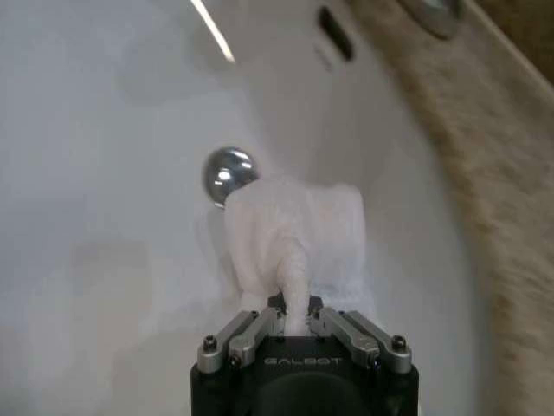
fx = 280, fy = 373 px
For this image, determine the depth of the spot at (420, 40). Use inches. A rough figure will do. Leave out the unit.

8

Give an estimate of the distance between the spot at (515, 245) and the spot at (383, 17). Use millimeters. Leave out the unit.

147

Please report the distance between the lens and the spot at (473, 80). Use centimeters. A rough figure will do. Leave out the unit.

19

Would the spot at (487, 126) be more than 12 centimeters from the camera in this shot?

yes

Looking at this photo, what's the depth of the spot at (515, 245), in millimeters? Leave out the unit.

154

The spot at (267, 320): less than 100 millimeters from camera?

no

